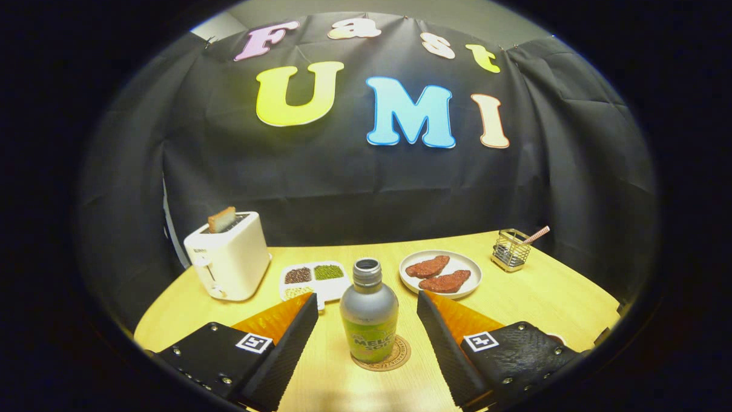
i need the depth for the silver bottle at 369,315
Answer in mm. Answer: 150 millimetres
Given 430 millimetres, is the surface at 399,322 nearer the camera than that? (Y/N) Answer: Y
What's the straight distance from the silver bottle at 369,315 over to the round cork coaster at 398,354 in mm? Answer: 153 millimetres
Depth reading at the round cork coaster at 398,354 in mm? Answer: 206 millimetres
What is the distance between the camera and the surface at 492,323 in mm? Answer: 77 millimetres
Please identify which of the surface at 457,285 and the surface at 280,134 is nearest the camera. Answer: The surface at 457,285
